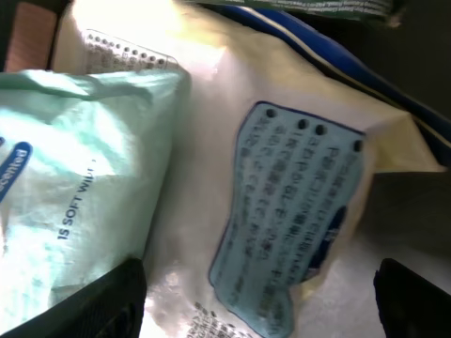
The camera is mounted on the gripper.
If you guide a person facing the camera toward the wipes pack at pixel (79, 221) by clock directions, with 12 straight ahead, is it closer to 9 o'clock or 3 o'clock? 3 o'clock
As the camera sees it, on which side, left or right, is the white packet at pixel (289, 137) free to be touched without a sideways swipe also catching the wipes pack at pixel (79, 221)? right
